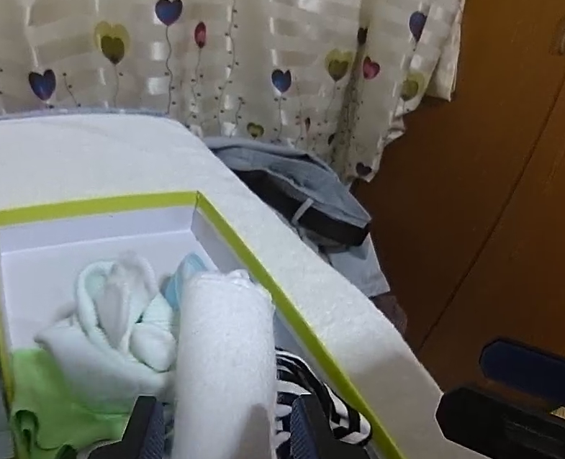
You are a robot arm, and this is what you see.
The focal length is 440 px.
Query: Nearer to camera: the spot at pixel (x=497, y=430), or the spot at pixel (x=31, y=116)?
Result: The spot at pixel (x=497, y=430).
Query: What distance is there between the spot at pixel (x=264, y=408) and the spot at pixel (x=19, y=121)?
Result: 44.4 cm.
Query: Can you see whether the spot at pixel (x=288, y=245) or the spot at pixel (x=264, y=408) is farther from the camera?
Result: The spot at pixel (x=288, y=245).
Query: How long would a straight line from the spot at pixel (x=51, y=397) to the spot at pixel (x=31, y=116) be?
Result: 41.1 cm.
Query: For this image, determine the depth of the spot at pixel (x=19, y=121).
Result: 42.6 cm.
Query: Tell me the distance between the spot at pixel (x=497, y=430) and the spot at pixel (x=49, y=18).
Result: 67.1 cm.
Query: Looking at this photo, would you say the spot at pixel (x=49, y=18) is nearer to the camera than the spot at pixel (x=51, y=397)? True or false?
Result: False.
